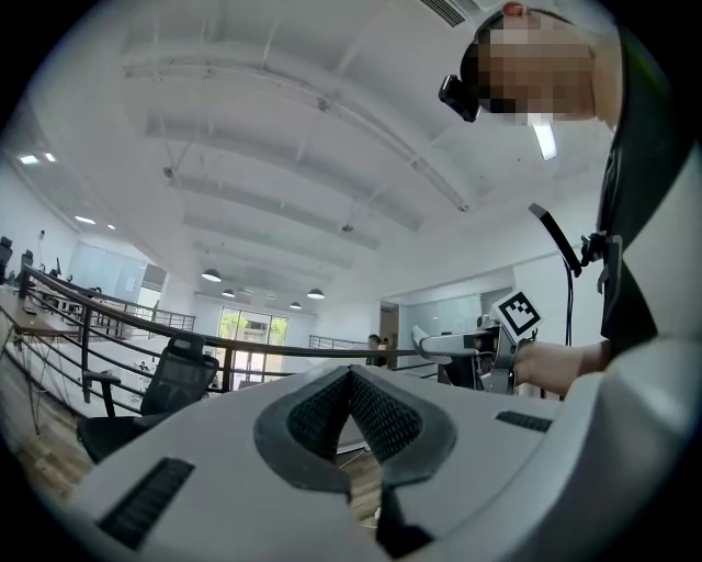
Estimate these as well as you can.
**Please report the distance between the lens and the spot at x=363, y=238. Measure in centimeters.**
475.6

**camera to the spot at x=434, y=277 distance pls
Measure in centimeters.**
339.5

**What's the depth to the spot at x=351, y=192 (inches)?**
115.3

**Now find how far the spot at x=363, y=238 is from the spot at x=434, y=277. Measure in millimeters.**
2320

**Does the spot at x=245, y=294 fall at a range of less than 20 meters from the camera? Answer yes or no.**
Yes

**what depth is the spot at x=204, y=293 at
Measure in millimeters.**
6216

